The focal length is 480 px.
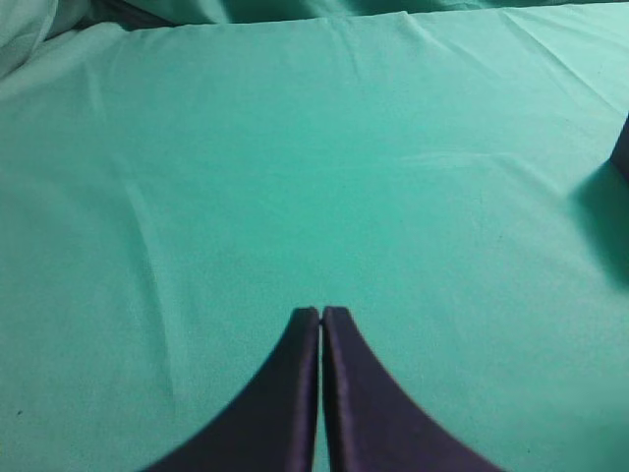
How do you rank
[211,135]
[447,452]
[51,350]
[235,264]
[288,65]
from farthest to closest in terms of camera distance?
[288,65], [211,135], [235,264], [51,350], [447,452]

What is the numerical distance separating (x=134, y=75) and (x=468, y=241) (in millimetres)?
398

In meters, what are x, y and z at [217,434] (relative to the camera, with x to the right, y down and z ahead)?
(-0.013, 0.030, 0.068)

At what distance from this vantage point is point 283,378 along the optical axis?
8.4cm

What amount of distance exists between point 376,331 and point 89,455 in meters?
0.157

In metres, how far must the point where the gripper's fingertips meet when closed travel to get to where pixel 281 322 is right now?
0.166

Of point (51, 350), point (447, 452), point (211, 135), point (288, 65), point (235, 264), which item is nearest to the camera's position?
point (447, 452)

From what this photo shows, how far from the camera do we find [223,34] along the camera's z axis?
0.594m

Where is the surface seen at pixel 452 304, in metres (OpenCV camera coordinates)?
(0.081, 0.050, 0.286)

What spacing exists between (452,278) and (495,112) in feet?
0.692

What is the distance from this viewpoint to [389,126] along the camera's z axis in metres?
0.433

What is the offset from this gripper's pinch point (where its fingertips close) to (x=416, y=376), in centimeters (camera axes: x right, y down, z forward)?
(5.1, 5.0, 13.3)

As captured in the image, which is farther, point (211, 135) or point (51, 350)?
point (211, 135)

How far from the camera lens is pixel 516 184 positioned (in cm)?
36.6

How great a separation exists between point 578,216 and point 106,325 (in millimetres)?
316

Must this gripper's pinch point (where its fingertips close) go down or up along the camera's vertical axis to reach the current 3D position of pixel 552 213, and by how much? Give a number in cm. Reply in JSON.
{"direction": "up", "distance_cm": 3.6}

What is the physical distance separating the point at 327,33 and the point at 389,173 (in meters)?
0.274

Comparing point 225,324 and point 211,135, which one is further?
point 211,135

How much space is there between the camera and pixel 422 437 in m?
0.067

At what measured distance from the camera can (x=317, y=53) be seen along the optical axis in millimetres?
544

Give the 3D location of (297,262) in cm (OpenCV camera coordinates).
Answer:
(-1.1, 2.8, 31.8)

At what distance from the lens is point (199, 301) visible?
0.298 meters

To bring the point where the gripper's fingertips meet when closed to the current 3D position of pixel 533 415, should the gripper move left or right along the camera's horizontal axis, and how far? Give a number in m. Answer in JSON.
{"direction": "right", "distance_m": 0.103}

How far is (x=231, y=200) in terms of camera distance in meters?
0.368

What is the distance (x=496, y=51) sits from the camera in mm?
533

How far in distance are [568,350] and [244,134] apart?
0.303m

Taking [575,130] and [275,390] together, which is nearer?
[275,390]
